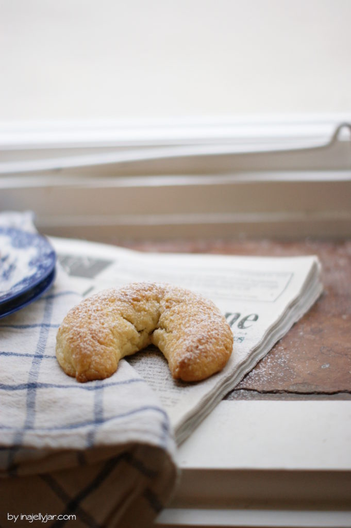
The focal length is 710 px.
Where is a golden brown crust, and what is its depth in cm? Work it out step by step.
Location: (141, 328)
Opposite edges: (57, 334), (230, 330)
Apparent size = √((230 - 57)² + (334 - 330)²) = 173 px
Actual size ≈ 11.5 cm
Depth = focal length · actual size / apparent size = 710 · 11.5 / 173 = 47.2 cm
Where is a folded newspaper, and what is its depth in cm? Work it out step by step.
Location: (219, 282)
Opposite edges: (65, 269), (289, 326)
Apparent size = √((289 - 65)² + (326 - 269)²) = 231 px
Actual size ≈ 18.5 cm
Depth = focal length · actual size / apparent size = 710 · 18.5 / 231 = 56.9 cm
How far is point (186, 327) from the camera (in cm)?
46.8
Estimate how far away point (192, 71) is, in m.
0.687
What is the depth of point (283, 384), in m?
0.470
